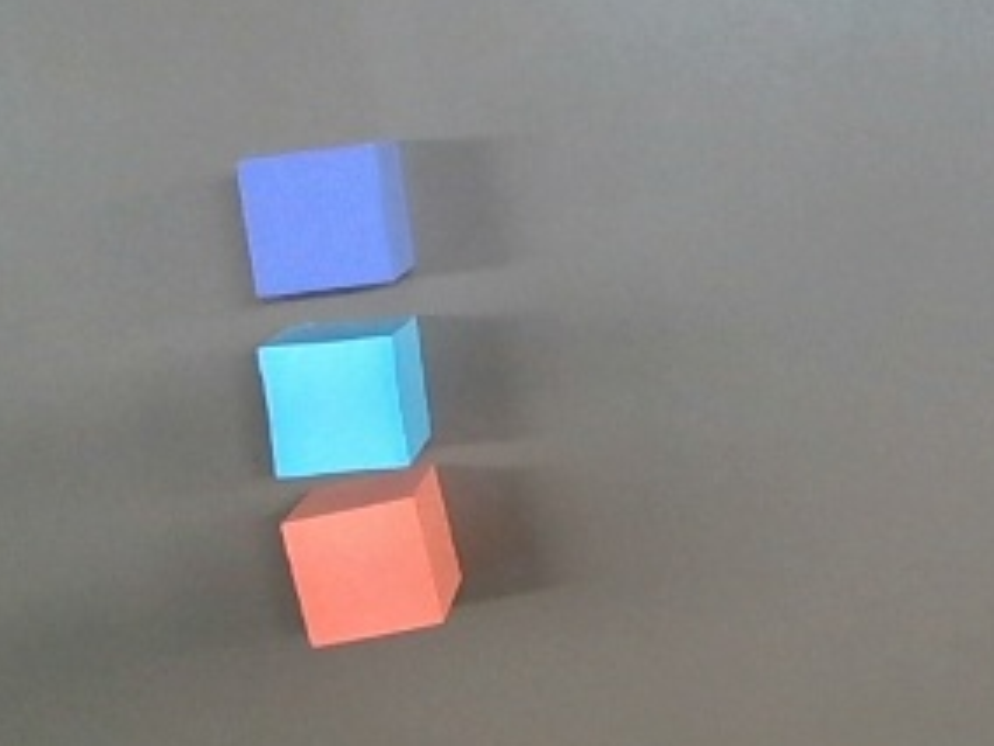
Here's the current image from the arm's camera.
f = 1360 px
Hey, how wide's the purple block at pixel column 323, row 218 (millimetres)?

Roughly 69 mm

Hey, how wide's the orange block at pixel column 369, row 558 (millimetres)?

Roughly 74 mm

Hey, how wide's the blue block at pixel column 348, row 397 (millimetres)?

Roughly 71 mm

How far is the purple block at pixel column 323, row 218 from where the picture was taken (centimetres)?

Roughly 58.5 cm

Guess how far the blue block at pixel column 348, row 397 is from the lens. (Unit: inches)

Roughly 23.4 in

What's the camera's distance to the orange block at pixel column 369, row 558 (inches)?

Roughly 23.8 in

